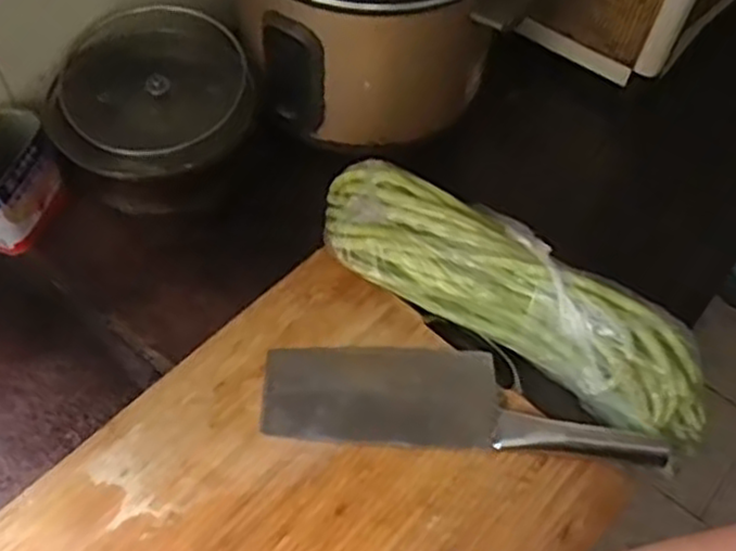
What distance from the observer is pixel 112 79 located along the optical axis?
69.8cm

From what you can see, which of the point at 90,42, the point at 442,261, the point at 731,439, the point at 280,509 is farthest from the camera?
the point at 731,439

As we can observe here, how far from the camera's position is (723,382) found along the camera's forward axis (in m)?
1.480

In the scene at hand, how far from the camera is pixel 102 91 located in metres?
0.692

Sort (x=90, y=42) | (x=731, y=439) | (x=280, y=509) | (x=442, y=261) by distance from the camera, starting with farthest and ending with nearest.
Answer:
1. (x=731, y=439)
2. (x=90, y=42)
3. (x=442, y=261)
4. (x=280, y=509)

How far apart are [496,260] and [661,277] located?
40.05 inches

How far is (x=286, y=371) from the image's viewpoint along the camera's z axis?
62.3 centimetres

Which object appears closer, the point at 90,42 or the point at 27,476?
the point at 27,476

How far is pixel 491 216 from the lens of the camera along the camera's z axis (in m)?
0.655

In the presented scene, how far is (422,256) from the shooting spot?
63.0cm

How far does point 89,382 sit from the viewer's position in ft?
2.083

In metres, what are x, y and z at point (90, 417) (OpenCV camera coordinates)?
(-0.225, 0.115, 0.622)

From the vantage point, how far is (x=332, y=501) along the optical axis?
1.874 ft

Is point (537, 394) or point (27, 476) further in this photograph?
point (537, 394)

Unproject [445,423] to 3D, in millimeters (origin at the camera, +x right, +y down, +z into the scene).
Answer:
(62, 117, 607)

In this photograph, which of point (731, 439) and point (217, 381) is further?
point (731, 439)

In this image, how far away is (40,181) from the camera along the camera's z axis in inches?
27.02

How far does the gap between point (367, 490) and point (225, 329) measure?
0.182 m

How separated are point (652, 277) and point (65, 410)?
47.92 inches

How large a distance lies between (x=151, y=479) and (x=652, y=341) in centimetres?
39.8

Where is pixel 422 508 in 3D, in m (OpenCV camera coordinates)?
(0.041, 0.174, 0.572)

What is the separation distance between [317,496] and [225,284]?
262 millimetres

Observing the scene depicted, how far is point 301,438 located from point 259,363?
7.4 centimetres
